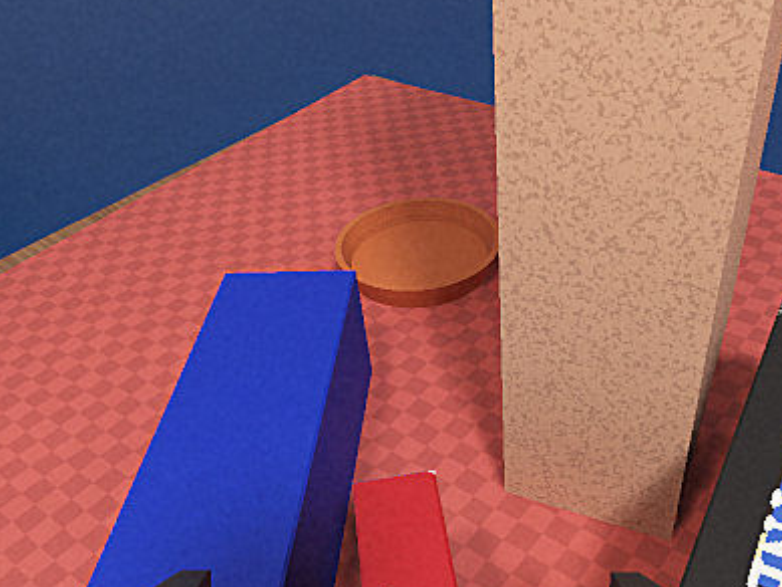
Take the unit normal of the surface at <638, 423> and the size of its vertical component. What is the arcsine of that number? About 0 deg.
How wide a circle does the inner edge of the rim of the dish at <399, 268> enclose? About 6.6 centimetres.
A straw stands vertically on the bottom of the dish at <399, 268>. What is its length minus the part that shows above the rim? About 0.9 centimetres.
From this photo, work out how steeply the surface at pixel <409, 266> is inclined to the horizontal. About 0 deg.
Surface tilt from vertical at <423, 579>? About 90 deg.
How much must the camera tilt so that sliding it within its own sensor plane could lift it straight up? About 37 deg.
